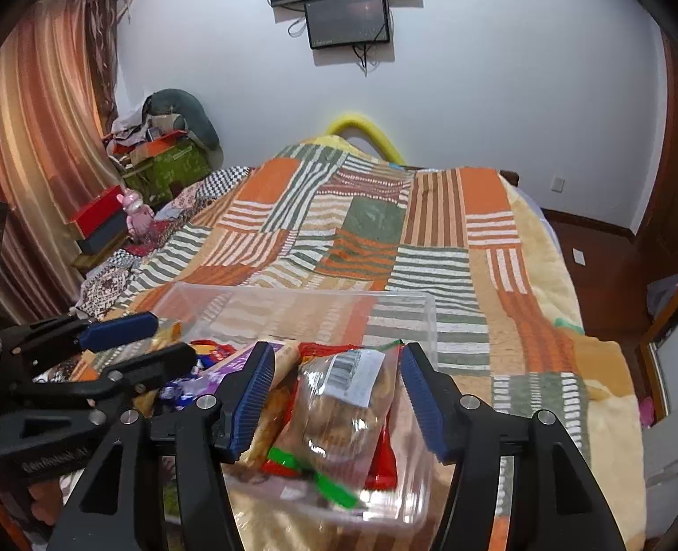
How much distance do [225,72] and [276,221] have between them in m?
1.359

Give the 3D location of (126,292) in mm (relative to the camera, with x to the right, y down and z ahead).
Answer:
(-431, 30, 433)

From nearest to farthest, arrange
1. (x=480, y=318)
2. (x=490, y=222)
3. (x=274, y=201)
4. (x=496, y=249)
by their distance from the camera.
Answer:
(x=480, y=318)
(x=496, y=249)
(x=490, y=222)
(x=274, y=201)

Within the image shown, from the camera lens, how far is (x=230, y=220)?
58.9cm

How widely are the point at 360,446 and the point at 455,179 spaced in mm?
598

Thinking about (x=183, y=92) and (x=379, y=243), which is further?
(x=183, y=92)

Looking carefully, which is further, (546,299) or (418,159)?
(418,159)

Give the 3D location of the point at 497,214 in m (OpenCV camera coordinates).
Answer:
(0.308, -0.119, 0.461)

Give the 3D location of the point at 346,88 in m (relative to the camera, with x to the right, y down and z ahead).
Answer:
(0.043, -0.978, 1.193)

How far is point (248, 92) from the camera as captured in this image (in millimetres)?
1267

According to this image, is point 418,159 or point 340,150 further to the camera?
point 418,159

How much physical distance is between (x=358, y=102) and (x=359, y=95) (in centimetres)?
4.2

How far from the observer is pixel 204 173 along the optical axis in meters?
1.558

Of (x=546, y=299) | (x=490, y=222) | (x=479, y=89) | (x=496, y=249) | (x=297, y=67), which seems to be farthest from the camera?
(x=297, y=67)

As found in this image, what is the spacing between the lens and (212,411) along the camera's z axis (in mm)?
69

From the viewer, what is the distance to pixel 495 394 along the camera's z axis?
18.6 cm

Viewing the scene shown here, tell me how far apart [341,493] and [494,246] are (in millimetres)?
442

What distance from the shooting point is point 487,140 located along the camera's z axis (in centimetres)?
120.0

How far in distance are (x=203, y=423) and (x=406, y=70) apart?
150.6 cm

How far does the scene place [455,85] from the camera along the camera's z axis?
1.044 metres

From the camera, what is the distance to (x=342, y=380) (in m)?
0.152

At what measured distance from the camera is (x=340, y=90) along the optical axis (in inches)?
47.51

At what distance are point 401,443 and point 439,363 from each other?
82 millimetres
